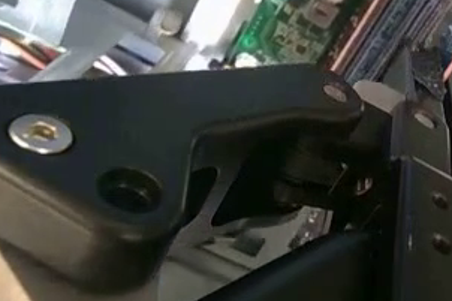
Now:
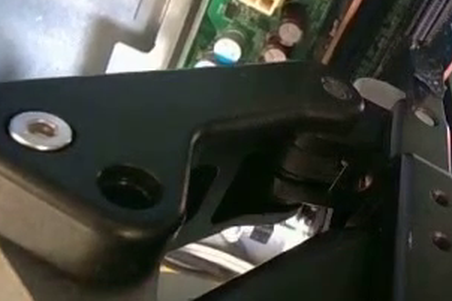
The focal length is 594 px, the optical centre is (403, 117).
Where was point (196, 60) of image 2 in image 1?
out of view
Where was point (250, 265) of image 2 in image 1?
hidden
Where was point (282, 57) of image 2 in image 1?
out of view
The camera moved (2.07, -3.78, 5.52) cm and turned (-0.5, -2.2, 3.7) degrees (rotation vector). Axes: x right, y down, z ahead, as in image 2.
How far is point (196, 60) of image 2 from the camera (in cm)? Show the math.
Same point in image 1: out of view, so can't triangulate
Estimated depth ≈ 17.8 cm
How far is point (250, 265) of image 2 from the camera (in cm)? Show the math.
Same point in image 1: hidden, so can't triangulate
Estimated depth ≈ 22.4 cm
